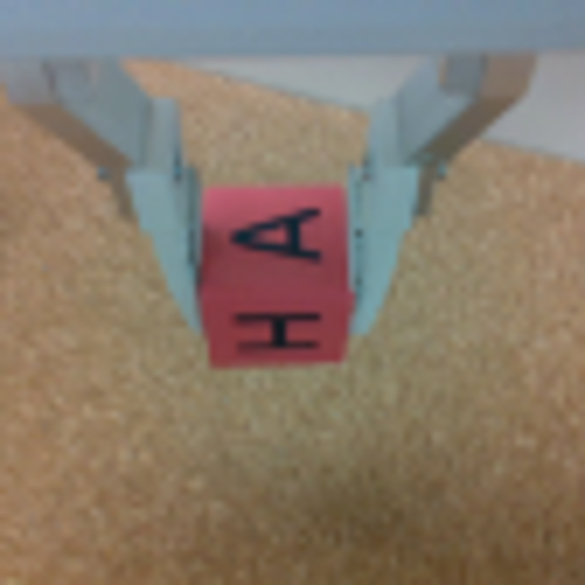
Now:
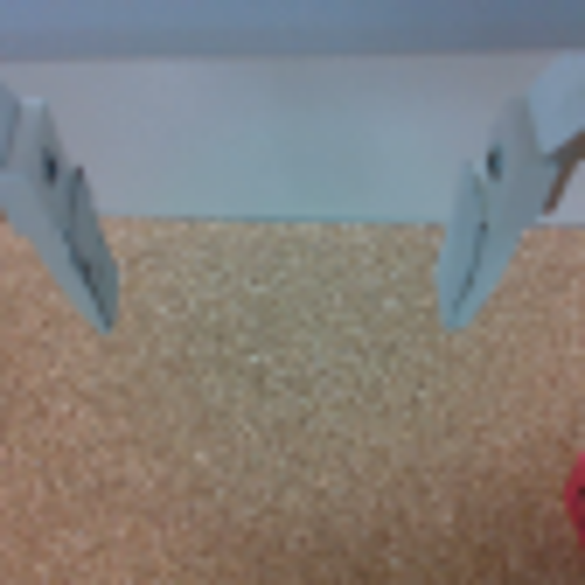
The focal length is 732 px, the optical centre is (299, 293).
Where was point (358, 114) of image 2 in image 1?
out of view
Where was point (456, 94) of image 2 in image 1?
out of view
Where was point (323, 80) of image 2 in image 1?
out of view
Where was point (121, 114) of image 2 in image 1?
out of view
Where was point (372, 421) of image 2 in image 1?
hidden
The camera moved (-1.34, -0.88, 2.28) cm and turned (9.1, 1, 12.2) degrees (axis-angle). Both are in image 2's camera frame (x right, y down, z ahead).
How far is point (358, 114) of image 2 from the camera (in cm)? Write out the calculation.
Match in image 1: out of view, so can't triangulate
Estimated depth ≈ 42.3 cm
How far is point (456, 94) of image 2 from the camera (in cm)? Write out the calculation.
Match in image 1: out of view, so can't triangulate
Estimated depth ≈ 41.0 cm
